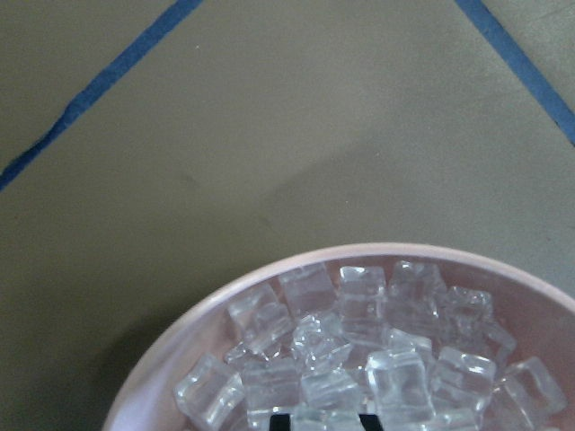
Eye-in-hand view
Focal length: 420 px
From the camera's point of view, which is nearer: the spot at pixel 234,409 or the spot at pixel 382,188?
the spot at pixel 234,409
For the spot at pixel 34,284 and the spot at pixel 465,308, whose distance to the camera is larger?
the spot at pixel 34,284
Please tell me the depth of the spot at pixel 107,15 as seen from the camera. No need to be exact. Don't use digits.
twenty-two centimetres
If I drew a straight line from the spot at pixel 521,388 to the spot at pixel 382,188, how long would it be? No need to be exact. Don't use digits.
eleven centimetres
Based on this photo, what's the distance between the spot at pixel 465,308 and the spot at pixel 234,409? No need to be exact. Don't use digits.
eleven centimetres
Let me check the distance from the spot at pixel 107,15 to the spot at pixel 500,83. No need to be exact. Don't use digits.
twenty-one centimetres
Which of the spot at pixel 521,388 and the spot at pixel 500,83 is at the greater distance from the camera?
the spot at pixel 500,83
